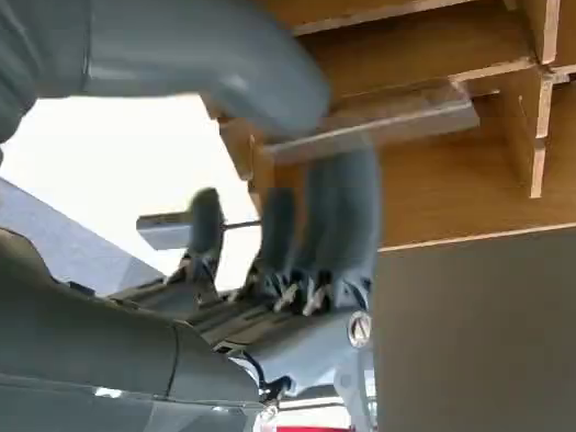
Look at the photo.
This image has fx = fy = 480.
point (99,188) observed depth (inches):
16.4
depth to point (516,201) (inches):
6.9
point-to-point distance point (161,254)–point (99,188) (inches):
5.1
